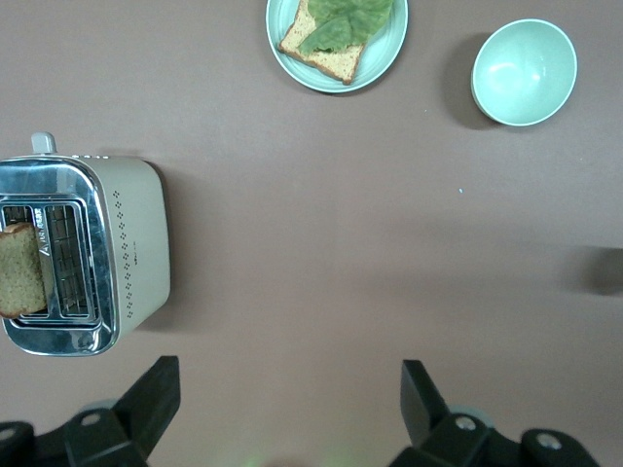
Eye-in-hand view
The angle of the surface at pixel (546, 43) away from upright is 32 deg.
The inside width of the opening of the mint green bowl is 0.125 metres.
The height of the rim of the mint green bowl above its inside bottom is 0.038 metres.
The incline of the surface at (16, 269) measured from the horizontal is 65 deg.
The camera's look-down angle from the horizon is 79 deg.
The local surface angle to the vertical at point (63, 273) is 46 deg.
